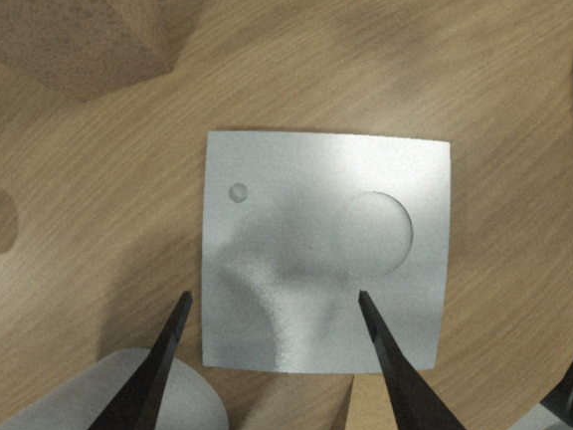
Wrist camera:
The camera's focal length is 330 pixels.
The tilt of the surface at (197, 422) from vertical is 2°.
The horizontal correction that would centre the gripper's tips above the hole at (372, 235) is 0.063 m.
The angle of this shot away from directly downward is 2°.
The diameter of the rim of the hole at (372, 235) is 0.052 m.
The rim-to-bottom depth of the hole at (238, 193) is 0.006 m.
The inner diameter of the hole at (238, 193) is 0.012 m.
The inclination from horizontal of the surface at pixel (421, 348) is 0°.
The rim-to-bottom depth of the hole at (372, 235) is 0.004 m.
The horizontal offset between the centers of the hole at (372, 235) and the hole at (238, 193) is 0.083 m.
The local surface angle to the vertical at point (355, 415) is 47°.
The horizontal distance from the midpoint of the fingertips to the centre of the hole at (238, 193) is 0.059 m.
